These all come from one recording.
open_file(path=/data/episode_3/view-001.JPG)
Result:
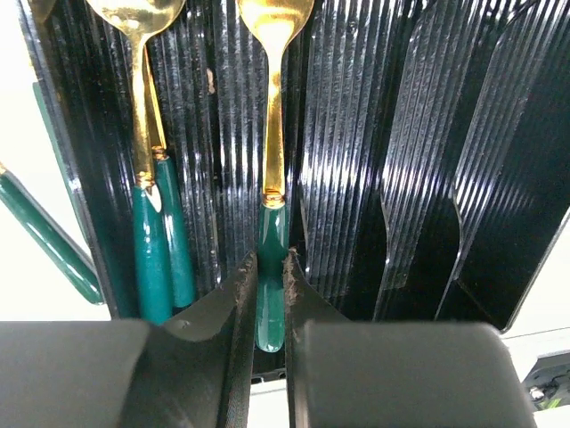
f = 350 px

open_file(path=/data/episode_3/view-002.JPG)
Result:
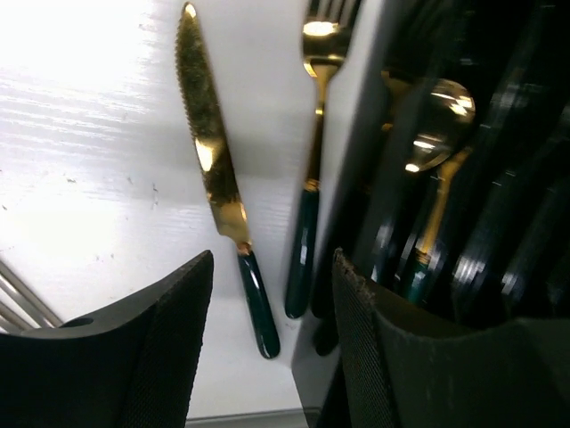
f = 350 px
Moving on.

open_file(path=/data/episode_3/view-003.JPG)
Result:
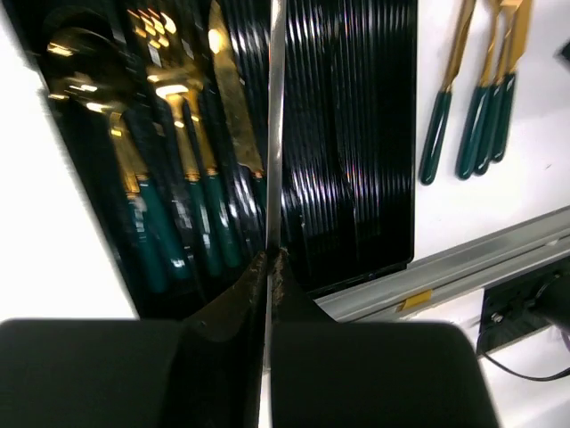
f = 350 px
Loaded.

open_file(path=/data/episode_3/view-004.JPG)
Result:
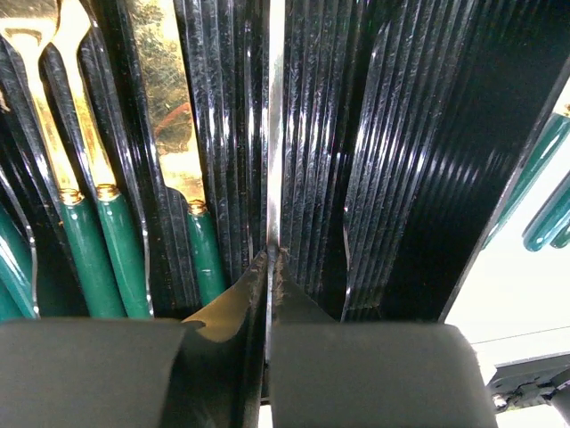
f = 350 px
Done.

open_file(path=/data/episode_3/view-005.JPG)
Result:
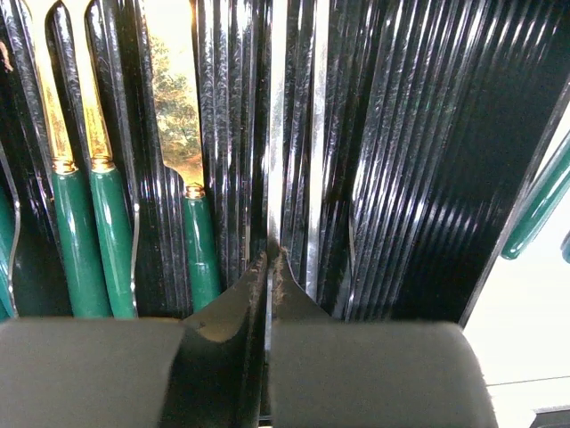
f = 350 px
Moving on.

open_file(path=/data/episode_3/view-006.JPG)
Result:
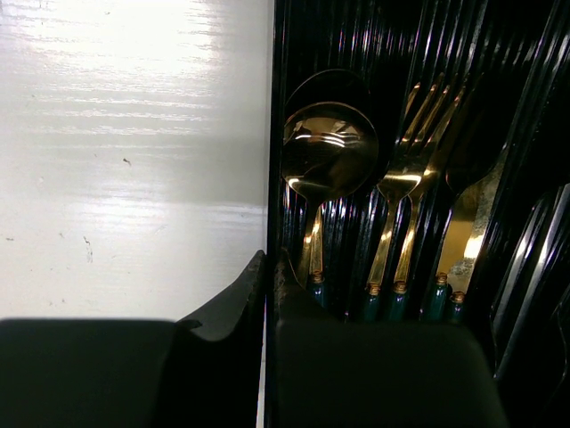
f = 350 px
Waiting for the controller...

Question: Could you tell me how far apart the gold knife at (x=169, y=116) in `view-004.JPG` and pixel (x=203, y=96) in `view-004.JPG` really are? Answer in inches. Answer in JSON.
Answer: {"answer_in": 0.6}

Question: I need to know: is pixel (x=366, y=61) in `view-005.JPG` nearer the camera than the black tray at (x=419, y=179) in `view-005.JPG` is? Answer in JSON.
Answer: {"answer": true}

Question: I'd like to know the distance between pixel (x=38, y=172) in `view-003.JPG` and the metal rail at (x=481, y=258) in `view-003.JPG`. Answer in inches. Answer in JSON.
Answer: {"answer_in": 16.9}

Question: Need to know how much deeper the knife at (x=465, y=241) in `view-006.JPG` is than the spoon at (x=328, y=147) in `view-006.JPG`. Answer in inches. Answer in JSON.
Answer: {"answer_in": 1.4}

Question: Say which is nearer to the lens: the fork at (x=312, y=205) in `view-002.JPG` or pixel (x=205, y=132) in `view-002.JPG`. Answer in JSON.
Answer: {"answer": "pixel (x=205, y=132) in `view-002.JPG`"}

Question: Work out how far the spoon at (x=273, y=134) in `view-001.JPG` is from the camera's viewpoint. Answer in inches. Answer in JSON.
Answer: {"answer_in": 5.0}

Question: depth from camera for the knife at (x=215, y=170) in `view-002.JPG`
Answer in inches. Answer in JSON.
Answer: {"answer_in": 6.5}

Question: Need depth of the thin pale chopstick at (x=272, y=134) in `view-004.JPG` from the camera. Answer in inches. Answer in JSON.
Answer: {"answer_in": 5.4}

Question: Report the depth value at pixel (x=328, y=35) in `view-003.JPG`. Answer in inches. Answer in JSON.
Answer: {"answer_in": 9.5}

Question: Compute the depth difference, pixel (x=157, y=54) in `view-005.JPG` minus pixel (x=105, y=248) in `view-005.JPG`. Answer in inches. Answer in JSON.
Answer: {"answer_in": -1.0}

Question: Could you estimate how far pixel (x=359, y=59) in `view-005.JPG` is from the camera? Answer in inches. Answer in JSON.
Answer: {"answer_in": 5.0}

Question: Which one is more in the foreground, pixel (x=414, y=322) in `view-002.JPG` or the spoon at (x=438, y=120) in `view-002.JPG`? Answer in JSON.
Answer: {"answer": "pixel (x=414, y=322) in `view-002.JPG`"}

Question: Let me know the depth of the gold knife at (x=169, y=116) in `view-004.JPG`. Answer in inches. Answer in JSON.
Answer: {"answer_in": 5.0}

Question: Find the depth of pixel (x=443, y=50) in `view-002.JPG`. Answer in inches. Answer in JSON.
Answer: {"answer_in": 6.0}

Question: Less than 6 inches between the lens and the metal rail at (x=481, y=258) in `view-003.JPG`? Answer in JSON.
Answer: {"answer": false}

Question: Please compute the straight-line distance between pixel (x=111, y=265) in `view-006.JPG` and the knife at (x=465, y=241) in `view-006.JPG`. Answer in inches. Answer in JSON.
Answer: {"answer_in": 7.3}

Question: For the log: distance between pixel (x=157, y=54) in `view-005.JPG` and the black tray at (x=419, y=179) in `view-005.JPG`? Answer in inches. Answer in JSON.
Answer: {"answer_in": 4.5}

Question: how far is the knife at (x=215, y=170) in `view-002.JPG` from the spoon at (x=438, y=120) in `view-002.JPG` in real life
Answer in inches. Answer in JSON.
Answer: {"answer_in": 4.2}

